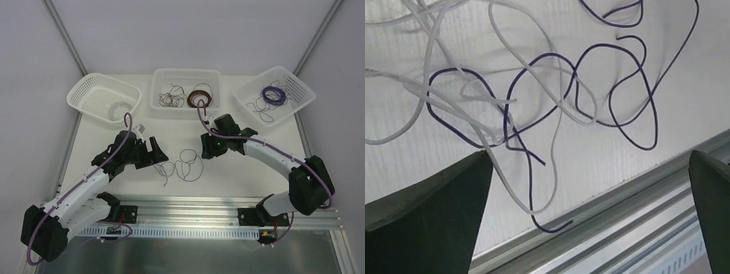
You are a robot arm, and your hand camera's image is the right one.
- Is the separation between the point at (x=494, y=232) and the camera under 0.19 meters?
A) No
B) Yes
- A
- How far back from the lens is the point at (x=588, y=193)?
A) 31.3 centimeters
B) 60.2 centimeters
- A
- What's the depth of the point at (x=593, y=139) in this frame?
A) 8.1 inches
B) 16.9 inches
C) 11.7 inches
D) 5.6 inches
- C
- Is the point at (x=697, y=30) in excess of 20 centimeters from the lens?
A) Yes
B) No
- A
